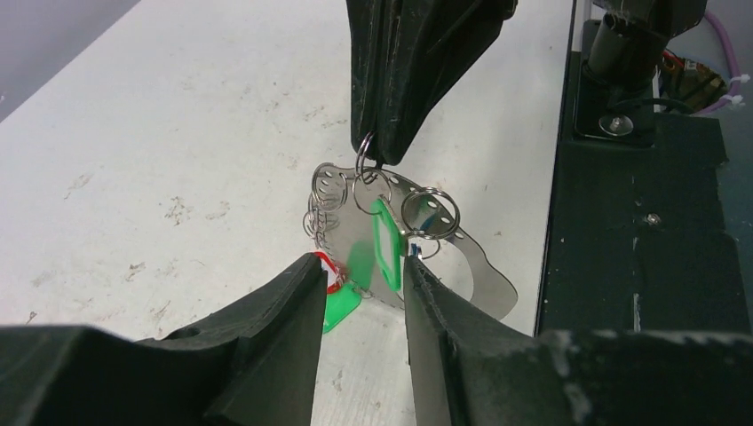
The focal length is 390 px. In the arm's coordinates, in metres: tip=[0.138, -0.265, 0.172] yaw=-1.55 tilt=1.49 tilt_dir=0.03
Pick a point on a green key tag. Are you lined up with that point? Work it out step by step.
Green key tag: at (391, 241)
Going straight down, the gripper lands at: (393, 364)
Gap right in the image ≈ 0.011 m
Gap up in the image ≈ 0.009 m
Image right, in the arm's axes = (cos(yaw), sin(yaw)) = (cos(-1.55), sin(-1.55)) = (0.021, -1.000)
Image up, in the arm's axes = (-sin(yaw), cos(yaw)) = (1.000, 0.021)
Move = gap right · image right + gap up · image up = 0.011 · (0.021, -1.000) + 0.009 · (1.000, 0.021) = (0.009, -0.011) m
Goal = tip + move = (0.138, -0.265) + (0.009, -0.011) = (0.147, -0.276) m
Length of the move = √(0.009² + (-0.011)²) = 0.014 m
Lined up (within 0.02 m)? 0.014 < 0.02, so yes
